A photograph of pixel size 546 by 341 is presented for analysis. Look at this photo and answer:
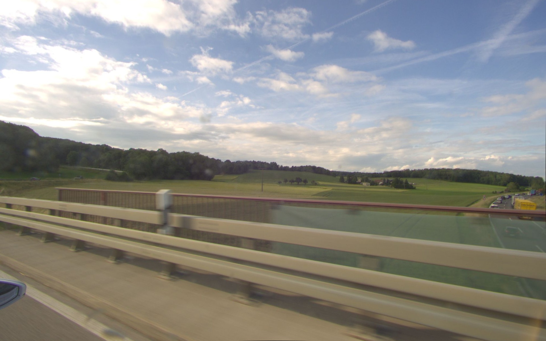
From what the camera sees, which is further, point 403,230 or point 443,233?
point 403,230

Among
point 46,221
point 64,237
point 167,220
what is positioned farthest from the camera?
point 64,237

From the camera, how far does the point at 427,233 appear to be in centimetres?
3969

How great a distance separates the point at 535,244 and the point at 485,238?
7397mm

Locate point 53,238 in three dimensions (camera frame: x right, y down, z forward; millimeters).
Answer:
(-4605, 1257, 5843)

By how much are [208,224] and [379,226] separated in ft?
88.8

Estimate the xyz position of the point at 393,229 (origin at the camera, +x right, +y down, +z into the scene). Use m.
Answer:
(18.64, 8.07, 43.40)

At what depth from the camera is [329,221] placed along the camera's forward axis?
4961 cm

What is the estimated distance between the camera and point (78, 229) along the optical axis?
4671 millimetres

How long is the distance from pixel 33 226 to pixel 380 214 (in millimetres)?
63532

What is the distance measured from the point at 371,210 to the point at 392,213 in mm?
7209

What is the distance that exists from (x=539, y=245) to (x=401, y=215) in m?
27.6

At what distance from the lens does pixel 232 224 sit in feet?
144

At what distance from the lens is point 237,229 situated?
40.3 meters

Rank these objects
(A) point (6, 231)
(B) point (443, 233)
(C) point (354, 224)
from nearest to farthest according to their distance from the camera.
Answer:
(A) point (6, 231) < (B) point (443, 233) < (C) point (354, 224)

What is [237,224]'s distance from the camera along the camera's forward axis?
146ft

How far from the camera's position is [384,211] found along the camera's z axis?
72964mm

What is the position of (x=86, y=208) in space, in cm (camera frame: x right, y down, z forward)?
(-335, 57, 500)

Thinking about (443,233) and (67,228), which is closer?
(67,228)

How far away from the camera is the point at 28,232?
6.43 m

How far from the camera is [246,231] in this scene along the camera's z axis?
39.4 m

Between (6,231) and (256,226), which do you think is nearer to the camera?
(6,231)

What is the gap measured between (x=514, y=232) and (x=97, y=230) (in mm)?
52225
